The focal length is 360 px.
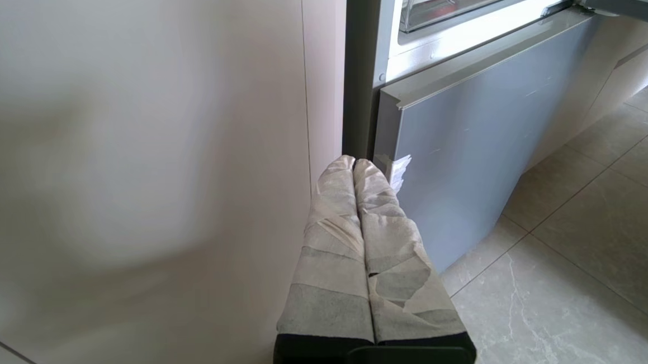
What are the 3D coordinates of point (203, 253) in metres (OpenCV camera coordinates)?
(-0.184, 0.109, 0.554)

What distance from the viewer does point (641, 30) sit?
1.283 m

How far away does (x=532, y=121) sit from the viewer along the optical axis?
884mm

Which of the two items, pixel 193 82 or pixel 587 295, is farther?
pixel 587 295

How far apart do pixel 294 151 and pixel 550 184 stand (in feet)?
4.527

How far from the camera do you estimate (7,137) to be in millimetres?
314

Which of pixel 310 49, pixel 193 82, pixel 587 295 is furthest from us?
pixel 587 295

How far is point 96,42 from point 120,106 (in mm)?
63

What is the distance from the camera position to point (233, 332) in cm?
75.5

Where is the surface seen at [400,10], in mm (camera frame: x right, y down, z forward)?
(102, -232, 498)

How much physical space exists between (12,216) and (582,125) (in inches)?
73.66

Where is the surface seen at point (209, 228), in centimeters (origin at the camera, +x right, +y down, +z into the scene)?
(-16.7, 6.7, 53.1)

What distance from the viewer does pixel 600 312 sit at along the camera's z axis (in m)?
1.137

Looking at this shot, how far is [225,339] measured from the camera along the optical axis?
0.750 m

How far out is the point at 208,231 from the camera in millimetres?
534

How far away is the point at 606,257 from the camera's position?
4.197 feet

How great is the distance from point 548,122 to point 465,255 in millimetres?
529

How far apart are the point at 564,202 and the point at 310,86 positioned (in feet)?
4.540

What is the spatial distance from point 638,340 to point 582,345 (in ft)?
0.566

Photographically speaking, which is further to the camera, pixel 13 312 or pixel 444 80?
pixel 444 80

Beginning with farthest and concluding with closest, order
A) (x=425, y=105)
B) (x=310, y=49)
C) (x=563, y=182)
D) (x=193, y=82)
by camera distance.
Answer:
(x=563, y=182) → (x=425, y=105) → (x=310, y=49) → (x=193, y=82)

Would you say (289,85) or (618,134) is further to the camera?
(618,134)

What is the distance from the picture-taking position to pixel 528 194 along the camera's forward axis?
1484mm
